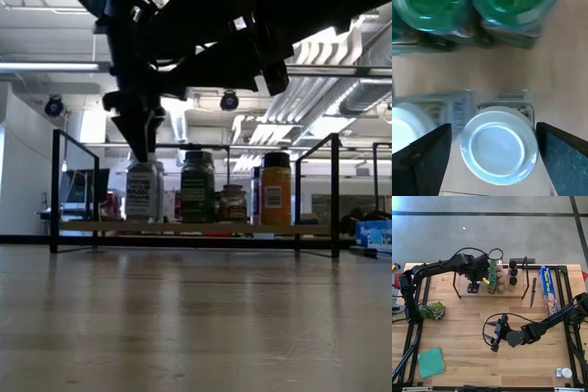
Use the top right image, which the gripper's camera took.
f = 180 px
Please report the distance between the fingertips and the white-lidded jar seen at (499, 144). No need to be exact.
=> 2 centimeters.
